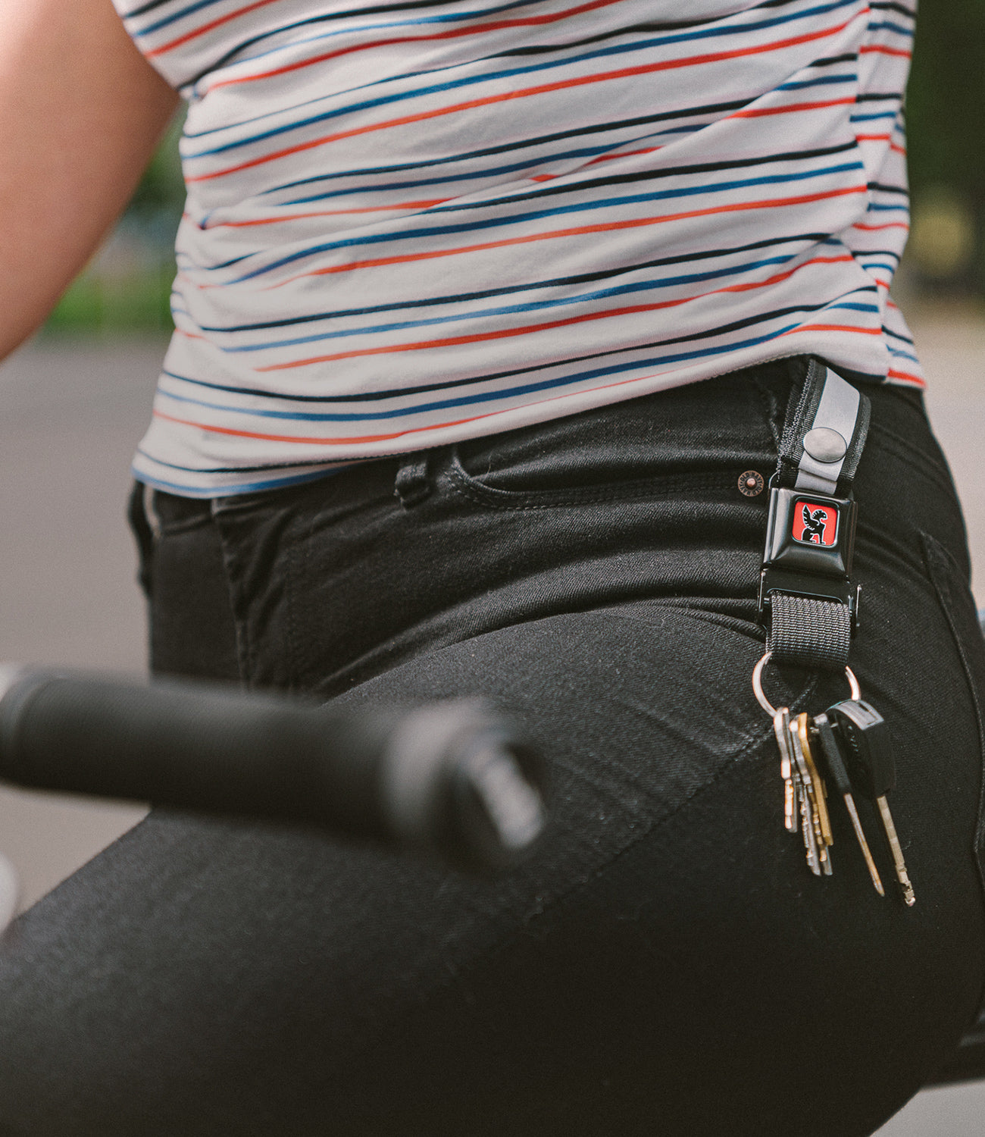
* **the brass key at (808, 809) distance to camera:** 0.711 m
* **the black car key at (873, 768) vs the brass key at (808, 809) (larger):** the black car key
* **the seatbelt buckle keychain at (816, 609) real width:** 0.037 m
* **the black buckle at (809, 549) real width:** 0.035 m
